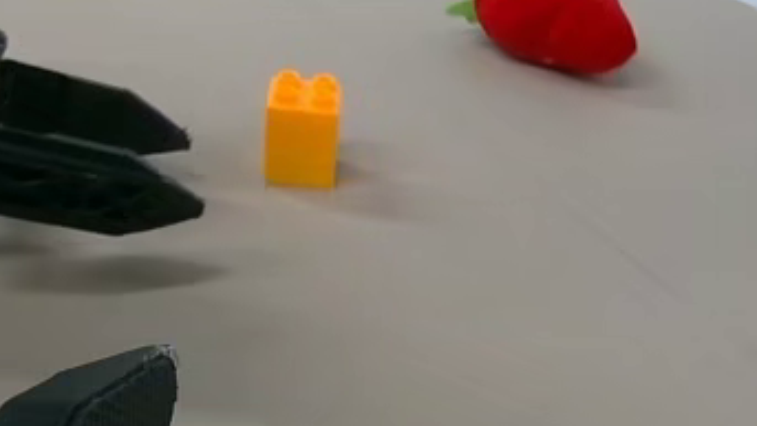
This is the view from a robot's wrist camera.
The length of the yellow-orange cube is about 0.046 m.
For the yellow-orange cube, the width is 0.029 m.
